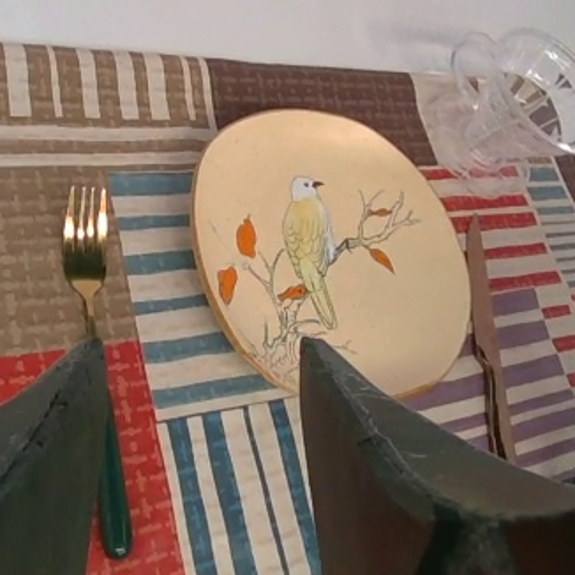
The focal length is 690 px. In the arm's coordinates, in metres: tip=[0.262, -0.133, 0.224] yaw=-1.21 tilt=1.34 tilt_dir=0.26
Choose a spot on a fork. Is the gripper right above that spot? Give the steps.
Fork: pixel (87, 224)
Where the gripper would land: (33, 486)
Gap right in the image ≈ 0.015 m
Gap up in the image ≈ 0.141 m
Image right, in the arm's axes = (cos(yaw), sin(yaw)) = (cos(-1.21), sin(-1.21)) = (0.353, -0.936)
Image up, in the arm's axes = (-sin(yaw), cos(yaw)) = (0.936, 0.353)
Move = gap right · image right + gap up · image up = 0.015 · (0.353, -0.936) + 0.141 · (0.936, 0.353) = (0.137, 0.036) m
New position = tip + move = (0.262, -0.133) + (0.137, 0.036) = (0.399, -0.097) m
Distance to move = √(0.137² + 0.036²) = 0.142 m
Lined up (within 0.02 m)? 0.142 ≥ 0.02, so no
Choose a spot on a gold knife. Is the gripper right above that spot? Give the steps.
Gold knife: pixel (485, 348)
Where the gripper would land: (33, 486)
Gap right in the image ≈ 0.298 m
Gap up in the image ≈ 0.104 m
Image right, in the arm's axes = (cos(yaw), sin(yaw)) = (cos(-1.21), sin(-1.21)) = (0.353, -0.936)
Image up, in the arm's axes = (-sin(yaw), cos(yaw)) = (0.936, 0.353)
Move = gap right · image right + gap up · image up = 0.298 · (0.353, -0.936) + 0.104 · (0.936, 0.353) = (0.203, -0.242) m
New position = tip + move = (0.262, -0.133) + (0.203, -0.242) = (0.465, -0.375) m
Distance to move = √(0.203² + (-0.242)²) = 0.316 m
Lined up (within 0.02 m)? 0.316 ≥ 0.02, so no
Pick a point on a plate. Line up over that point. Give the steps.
Plate: pixel (321, 233)
Where the gripper would land: (33, 486)
Gap right in the image ≈ 0.167 m
Gap up in the image ≈ 0.164 m
Image right, in the arm's axes = (cos(yaw), sin(yaw)) = (cos(-1.21), sin(-1.21)) = (0.353, -0.936)
Image up, in the arm's axes = (-sin(yaw), cos(yaw)) = (0.936, 0.353)
Move = gap right · image right + gap up · image up = 0.167 · (0.353, -0.936) + 0.164 · (0.936, 0.353) = (0.212, -0.098) m
New position = tip + move = (0.262, -0.133) + (0.212, -0.098) = (0.474, -0.231) m
Distance to move = √(0.212² + (-0.098)²) = 0.234 m
Lined up to begin with (within 0.02 m)? 0.234 ≥ 0.02, so no
